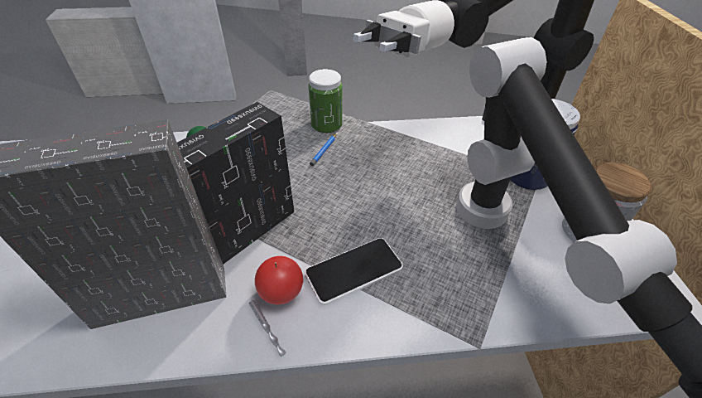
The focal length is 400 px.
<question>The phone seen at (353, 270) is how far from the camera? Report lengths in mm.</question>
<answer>roughly 626 millimetres</answer>
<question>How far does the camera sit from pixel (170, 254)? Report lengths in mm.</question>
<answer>roughly 505 millimetres</answer>
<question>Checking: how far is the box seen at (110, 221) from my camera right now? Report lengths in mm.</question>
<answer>roughly 443 millimetres</answer>
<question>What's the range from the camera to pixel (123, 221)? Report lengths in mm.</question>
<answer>roughly 448 millimetres</answer>
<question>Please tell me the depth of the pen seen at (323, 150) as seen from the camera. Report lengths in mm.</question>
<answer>roughly 833 millimetres</answer>
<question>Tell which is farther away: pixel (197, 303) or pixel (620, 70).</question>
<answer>pixel (620, 70)</answer>
